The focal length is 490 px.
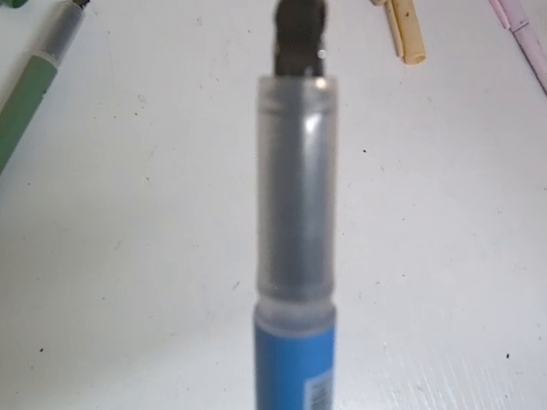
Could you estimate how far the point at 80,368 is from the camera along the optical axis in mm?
203

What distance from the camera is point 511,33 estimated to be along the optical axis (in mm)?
364

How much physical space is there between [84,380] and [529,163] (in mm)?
313

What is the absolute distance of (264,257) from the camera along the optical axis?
0.063 meters

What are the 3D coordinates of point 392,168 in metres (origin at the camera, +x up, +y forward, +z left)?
(0.021, 0.290, -0.072)

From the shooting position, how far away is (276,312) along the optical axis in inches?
2.51

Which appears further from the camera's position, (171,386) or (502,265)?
(502,265)

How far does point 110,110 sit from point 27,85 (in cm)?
3.5

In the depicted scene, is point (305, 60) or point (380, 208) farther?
point (380, 208)

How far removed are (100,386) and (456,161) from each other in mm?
241

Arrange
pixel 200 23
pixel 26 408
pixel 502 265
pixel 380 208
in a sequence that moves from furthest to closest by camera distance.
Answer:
1. pixel 502 265
2. pixel 380 208
3. pixel 200 23
4. pixel 26 408

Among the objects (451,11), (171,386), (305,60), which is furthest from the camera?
(451,11)

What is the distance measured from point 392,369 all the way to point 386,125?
0.442 feet

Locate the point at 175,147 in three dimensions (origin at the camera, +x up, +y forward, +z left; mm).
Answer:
(26, 239, 47)

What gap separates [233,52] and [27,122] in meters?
0.108

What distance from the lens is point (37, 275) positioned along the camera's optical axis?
0.670ft

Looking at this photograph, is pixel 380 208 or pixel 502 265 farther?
pixel 502 265

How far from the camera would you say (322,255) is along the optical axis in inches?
2.45

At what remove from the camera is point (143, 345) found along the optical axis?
0.214 m

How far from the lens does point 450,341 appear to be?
28.0cm

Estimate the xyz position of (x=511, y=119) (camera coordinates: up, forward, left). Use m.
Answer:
(0.058, 0.343, -0.173)

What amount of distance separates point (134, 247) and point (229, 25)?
0.125 meters

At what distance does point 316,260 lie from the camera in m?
0.062
